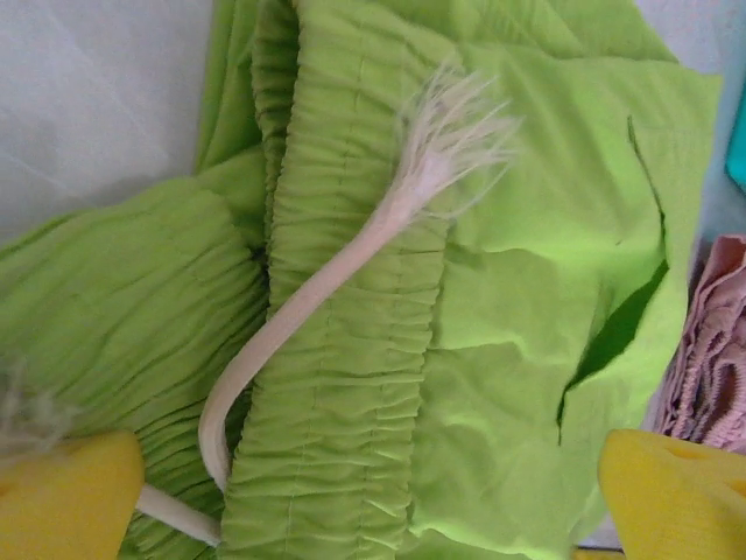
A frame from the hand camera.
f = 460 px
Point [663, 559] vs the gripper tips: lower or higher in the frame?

In the frame, point [663, 559] appears lower than the gripper tips.

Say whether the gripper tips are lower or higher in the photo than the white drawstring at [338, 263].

The gripper tips are lower in the photo.

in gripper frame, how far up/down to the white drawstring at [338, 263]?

Move the gripper 3.5cm up.

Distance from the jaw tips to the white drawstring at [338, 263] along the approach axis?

It's 1.7cm.

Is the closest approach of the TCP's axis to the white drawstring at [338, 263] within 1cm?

No

